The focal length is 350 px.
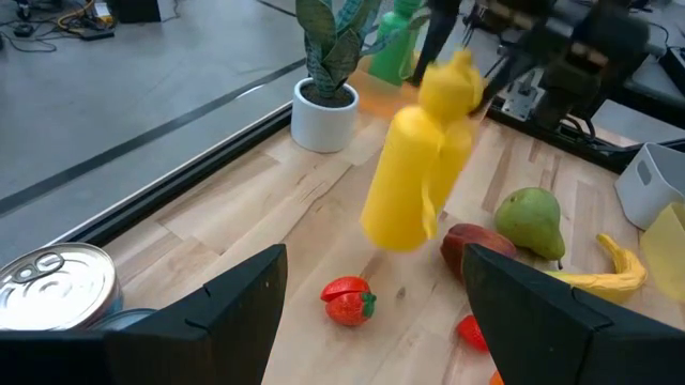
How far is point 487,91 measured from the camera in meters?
0.261

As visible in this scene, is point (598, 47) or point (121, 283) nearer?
point (598, 47)

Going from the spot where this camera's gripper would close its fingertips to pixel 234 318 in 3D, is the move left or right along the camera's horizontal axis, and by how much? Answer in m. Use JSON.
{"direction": "left", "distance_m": 0.032}

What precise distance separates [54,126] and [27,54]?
80.8 cm

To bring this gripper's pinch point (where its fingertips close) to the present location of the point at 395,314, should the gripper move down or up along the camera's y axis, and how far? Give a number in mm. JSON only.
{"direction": "down", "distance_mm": 102}

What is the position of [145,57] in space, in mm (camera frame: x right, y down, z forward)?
(-1327, -918, 2272)

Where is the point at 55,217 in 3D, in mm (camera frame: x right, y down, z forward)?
(-1117, 84, 1319)

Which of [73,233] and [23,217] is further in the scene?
[23,217]

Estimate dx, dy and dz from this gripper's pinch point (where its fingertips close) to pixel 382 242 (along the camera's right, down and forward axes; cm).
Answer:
(2.7, 2.7, 23.6)

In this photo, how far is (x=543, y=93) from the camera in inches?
25.70

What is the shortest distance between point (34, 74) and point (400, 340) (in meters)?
2.546

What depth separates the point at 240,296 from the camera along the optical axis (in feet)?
0.231

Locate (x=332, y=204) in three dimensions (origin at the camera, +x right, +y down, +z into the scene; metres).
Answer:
(-0.017, 0.012, 0.447)

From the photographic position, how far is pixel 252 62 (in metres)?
2.483

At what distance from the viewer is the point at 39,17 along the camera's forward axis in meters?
2.381

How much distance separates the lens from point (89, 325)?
0.858ft

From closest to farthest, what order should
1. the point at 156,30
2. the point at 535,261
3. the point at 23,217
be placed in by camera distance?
the point at 535,261
the point at 23,217
the point at 156,30

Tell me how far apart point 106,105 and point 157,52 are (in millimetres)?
682

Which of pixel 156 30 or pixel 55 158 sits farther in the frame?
pixel 156 30

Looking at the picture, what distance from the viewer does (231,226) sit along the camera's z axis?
0.393 meters

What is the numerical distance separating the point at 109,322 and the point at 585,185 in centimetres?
68.9

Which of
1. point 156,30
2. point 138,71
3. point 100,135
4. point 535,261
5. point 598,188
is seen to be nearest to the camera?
point 535,261

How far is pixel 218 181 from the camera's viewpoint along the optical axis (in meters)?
0.439

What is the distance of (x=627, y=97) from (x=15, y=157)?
7.315 feet

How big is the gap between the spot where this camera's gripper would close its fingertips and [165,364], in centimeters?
7.2

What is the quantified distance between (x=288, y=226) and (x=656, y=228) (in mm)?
518

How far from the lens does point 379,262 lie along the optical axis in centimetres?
39.6
